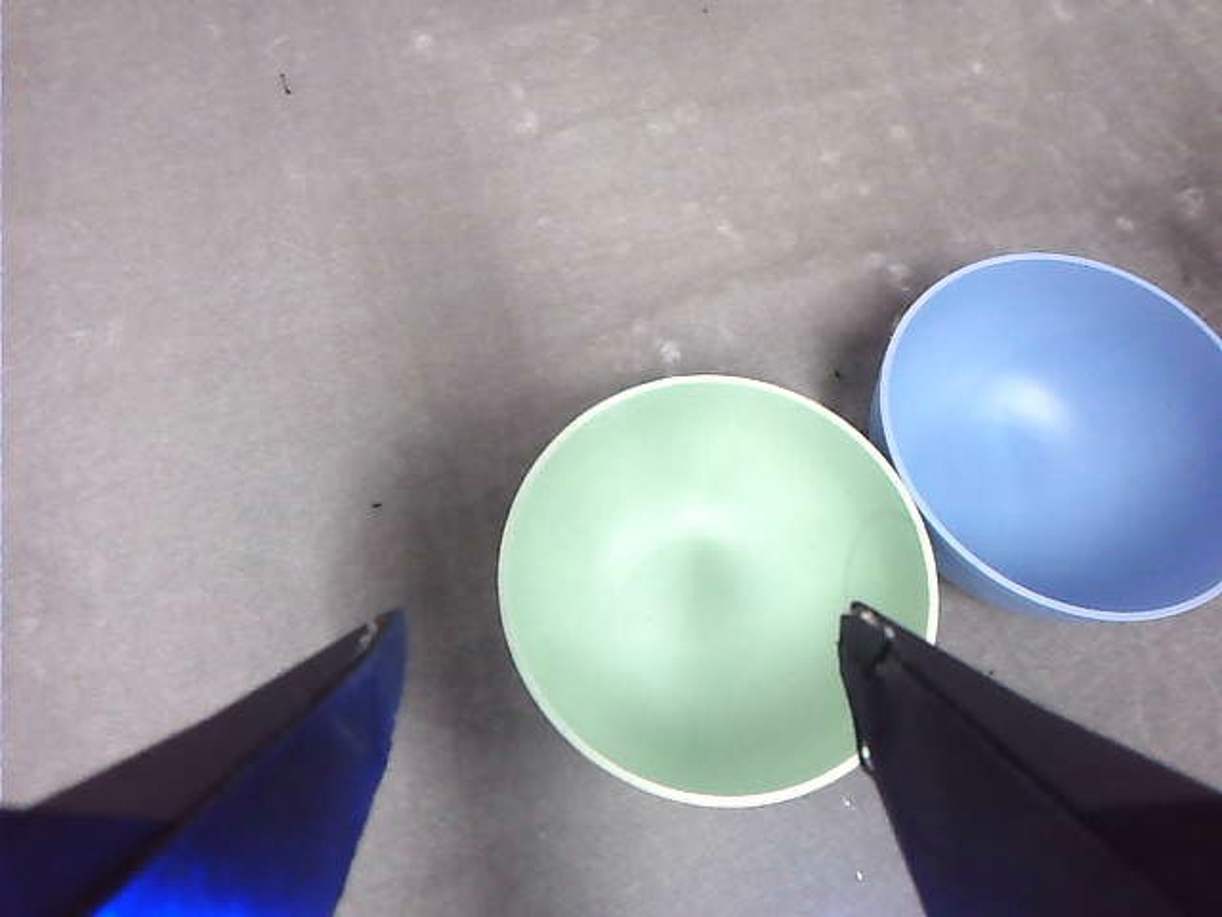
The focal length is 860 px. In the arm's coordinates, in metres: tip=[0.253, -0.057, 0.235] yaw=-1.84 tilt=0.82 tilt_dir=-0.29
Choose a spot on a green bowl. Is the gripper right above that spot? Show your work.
Green bowl: pixel (716, 583)
Spot straight below the gripper: (617, 765)
Error right in the image ≈ 0.042 m
Error up in the image ≈ 0.080 m
Image right, in the arm's axes = (cos(yaw), sin(yaw)) = (cos(-1.84), sin(-1.84)) = (-0.266, -0.964)
Image up, in the arm's axes = (-sin(yaw), cos(yaw)) = (0.964, -0.266)
Move = error right · image right + error up · image up = 0.042 · (-0.266, -0.964) + 0.080 · (0.964, -0.266) = (0.066, -0.062) m
Target = tip + move = (0.253, -0.057) + (0.066, -0.062) = (0.319, -0.119) m
Distance to move = √(0.066² + (-0.062)²) = 0.091 m
Lined up (within 0.02 m)? 0.091 ≥ 0.02, so no
